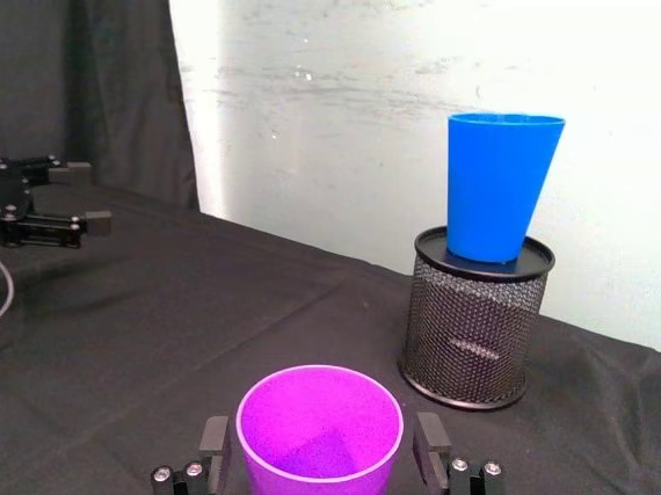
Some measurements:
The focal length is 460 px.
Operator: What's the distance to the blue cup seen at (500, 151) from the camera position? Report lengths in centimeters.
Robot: ~24.3 centimeters
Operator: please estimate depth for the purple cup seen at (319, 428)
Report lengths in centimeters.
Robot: ~21.1 centimeters
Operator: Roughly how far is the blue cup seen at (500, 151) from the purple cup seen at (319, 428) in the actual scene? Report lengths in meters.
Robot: ~0.173 meters
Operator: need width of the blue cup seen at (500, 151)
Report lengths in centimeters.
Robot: ~5.0 centimeters
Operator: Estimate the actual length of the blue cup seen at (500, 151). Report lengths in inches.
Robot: ~3.6 inches
